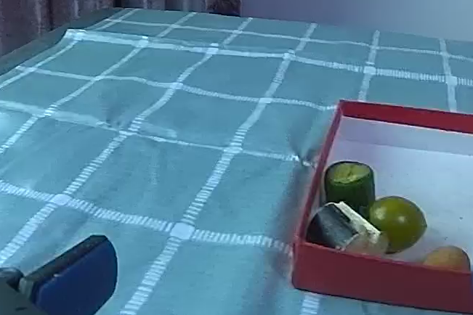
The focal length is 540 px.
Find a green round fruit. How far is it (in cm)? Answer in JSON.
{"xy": [397, 218], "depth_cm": 30.2}
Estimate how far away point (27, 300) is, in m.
0.08
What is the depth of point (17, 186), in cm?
34.7
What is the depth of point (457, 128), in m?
0.42
